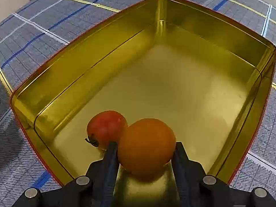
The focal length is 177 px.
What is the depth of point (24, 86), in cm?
13.3
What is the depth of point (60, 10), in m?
0.304
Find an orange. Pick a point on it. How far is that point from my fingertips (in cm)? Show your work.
Where the fingertips would meet: at (145, 150), depth ≈ 12.9 cm
Orange: at (147, 145), depth ≈ 9.9 cm
Forward = object depth − fingertip depth = 9.9 − 12.9 = -3.0 cm
Right of the fingertips ≈ 0.1 cm
Down from the fingertips ≈ -1.1 cm
Straight-line distance = √(forward² + right² + down²) = √((-3.0)² + 0.1² + (-1.1)²) = 3.2 cm
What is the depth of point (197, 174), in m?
0.082
